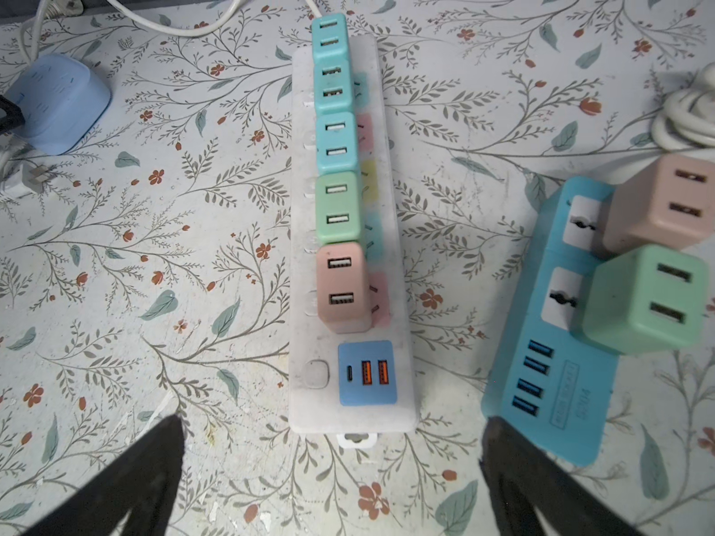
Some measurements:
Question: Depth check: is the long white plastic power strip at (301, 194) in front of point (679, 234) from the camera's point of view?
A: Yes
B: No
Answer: B

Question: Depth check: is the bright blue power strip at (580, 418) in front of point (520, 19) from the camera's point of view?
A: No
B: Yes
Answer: B

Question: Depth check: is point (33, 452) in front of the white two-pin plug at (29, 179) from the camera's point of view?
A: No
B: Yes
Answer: B

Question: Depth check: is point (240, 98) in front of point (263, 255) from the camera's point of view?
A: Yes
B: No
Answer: B

